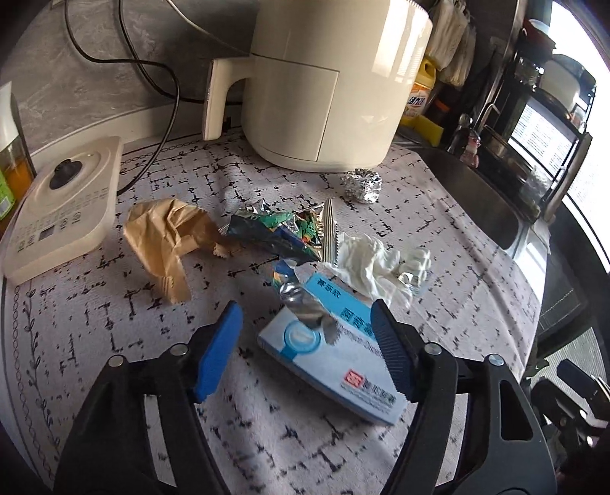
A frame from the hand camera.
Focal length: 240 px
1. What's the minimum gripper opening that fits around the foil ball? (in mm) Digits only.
44
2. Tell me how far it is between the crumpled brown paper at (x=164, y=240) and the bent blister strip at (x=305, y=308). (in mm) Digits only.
103
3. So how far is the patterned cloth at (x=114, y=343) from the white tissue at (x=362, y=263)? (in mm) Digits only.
207
